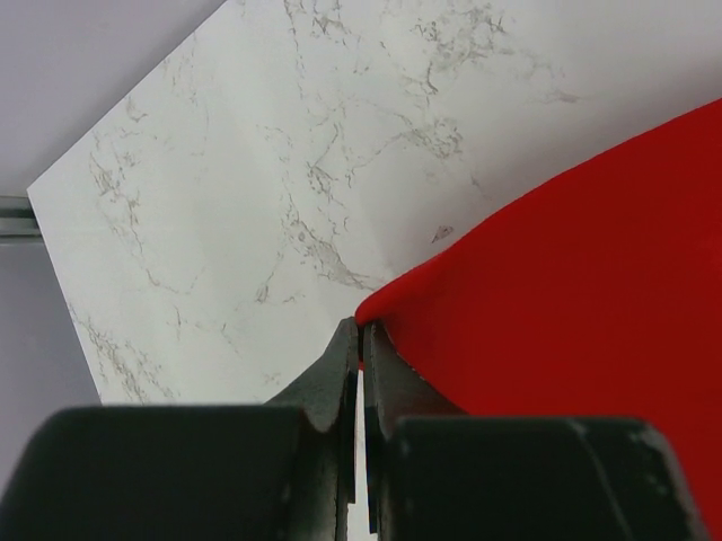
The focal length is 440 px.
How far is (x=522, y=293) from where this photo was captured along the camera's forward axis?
19.0 centimetres

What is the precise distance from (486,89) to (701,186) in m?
0.092

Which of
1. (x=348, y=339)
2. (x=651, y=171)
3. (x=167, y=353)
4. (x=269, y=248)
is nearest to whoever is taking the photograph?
(x=348, y=339)

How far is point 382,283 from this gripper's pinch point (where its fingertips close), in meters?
0.075

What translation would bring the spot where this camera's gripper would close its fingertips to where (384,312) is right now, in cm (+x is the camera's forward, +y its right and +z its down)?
(1.1, 0.8, -0.4)

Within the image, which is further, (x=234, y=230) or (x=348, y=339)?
(x=234, y=230)

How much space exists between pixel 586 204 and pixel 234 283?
19.1 cm

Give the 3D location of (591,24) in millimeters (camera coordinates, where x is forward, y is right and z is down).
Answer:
(173, 89, -99)

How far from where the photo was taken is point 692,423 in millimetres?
180

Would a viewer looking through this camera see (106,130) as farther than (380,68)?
Yes

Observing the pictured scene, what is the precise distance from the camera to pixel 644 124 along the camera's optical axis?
0.556ft

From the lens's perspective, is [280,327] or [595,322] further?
[280,327]

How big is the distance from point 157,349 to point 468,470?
30.7 cm

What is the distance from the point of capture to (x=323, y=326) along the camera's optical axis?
24.0 centimetres

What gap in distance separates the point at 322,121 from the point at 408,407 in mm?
185

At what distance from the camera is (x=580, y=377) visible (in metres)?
0.191

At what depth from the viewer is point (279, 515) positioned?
1.22 inches

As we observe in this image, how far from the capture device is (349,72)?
21.9cm

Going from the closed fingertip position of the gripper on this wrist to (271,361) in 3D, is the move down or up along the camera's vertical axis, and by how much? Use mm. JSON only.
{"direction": "down", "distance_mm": 33}

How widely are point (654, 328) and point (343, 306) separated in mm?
141

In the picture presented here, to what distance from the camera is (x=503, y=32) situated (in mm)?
187

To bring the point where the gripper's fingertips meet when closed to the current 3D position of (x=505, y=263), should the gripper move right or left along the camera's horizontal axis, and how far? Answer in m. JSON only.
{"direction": "right", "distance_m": 0.060}

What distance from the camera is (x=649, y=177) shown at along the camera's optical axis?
0.168 m

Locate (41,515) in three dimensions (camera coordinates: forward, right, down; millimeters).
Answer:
(29, -22, 16)

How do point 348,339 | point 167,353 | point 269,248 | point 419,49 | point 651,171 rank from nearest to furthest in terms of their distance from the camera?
point 348,339 → point 651,171 → point 419,49 → point 269,248 → point 167,353

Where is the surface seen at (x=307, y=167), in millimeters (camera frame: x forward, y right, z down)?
(234, -32, -56)

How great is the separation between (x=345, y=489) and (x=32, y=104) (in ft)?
1.049
